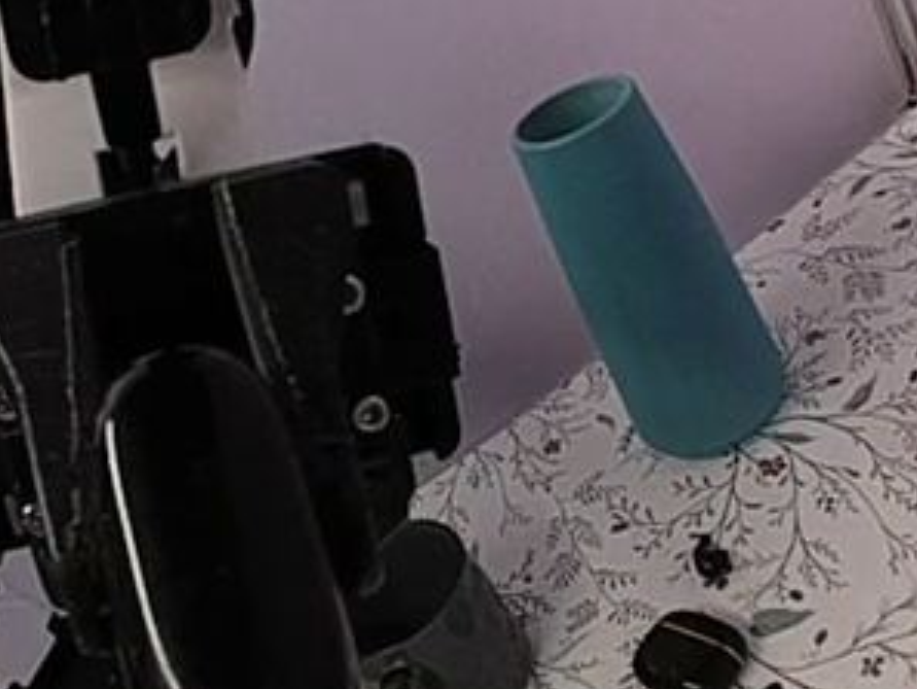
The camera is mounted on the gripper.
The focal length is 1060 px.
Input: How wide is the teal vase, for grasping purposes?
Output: 0.083 meters
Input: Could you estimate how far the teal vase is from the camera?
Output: 0.556 meters
